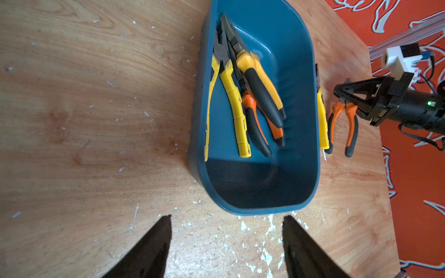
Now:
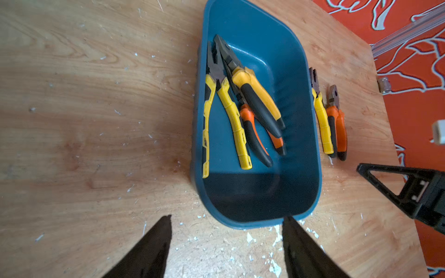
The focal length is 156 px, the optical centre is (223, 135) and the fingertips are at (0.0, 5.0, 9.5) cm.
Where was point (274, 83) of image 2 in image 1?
[277, 72]
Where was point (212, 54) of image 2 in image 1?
[217, 33]
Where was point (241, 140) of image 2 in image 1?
[242, 127]
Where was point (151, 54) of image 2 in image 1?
[151, 24]
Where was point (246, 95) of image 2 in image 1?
[250, 80]
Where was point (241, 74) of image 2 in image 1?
[247, 58]
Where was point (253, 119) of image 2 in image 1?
[255, 106]
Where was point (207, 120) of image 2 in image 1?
[209, 102]
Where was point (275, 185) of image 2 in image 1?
[273, 175]
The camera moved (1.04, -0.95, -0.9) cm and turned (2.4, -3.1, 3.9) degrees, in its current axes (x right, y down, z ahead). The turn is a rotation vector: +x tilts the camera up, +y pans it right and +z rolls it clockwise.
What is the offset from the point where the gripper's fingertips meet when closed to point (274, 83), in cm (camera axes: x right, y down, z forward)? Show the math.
Match in image 1: (277, 72)
Lens distortion: small
With the camera's turn undone = (277, 72) rotated by (-2.4, 3.1, -3.9) degrees = (281, 75)
Parallax in y = 75 - 83 = -8 px, too small to triangulate
Estimated depth: about 27.7 cm
Right of the camera: about 9.0 cm
Down from the camera: about -8.7 cm
Offset = (right, down, depth) - fingertips = (9.0, -8.7, 27.7) - (0.0, 5.0, 9.5) = (9.0, -13.7, 18.2) cm
Is that point where the fingertips would close? no
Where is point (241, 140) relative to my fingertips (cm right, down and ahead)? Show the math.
Match in image 1: (242, 127)
Lens distortion: small
With the camera's turn undone = (242, 127) rotated by (-2.4, 3.1, -3.9) degrees = (250, 132)
Parallax in x = 250 - 241 = 9 px, too small to triangulate
Estimated depth: about 21.1 cm
Right of the camera = (x - centre x) * depth / focal length = (241 - 223) * 21.1 / 156 = 2.4 cm
Down from the camera = (y - centre y) * depth / focal length = (140 - 135) * 21.1 / 156 = 0.7 cm
Offset = (right, down, depth) - fingertips = (2.4, 0.7, 21.1) - (0.0, 5.0, 9.5) = (2.4, -4.3, 11.6) cm
Is that point where the fingertips would close? no
